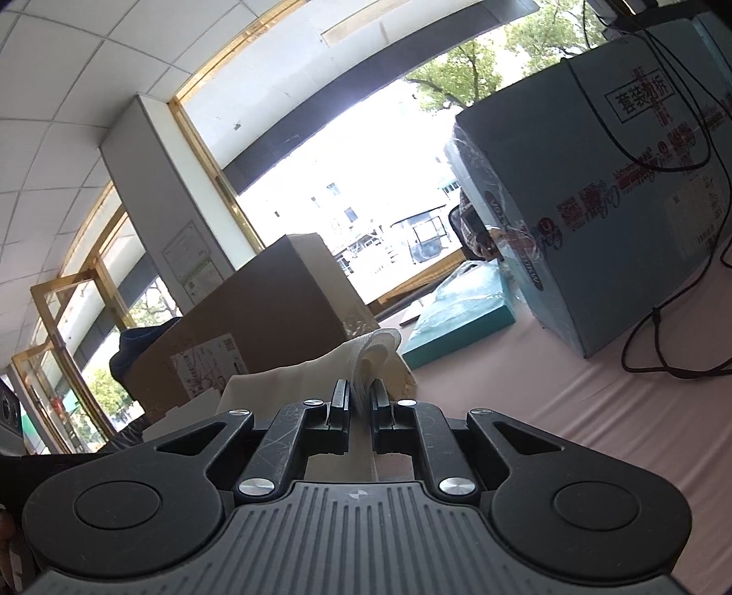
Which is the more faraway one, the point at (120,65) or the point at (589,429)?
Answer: the point at (120,65)
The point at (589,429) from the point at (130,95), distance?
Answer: 254 cm
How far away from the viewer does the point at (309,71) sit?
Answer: 279 cm
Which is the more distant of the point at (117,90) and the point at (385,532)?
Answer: the point at (117,90)
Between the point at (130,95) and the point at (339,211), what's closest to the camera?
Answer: the point at (130,95)
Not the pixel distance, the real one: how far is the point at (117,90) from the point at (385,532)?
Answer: 241 cm
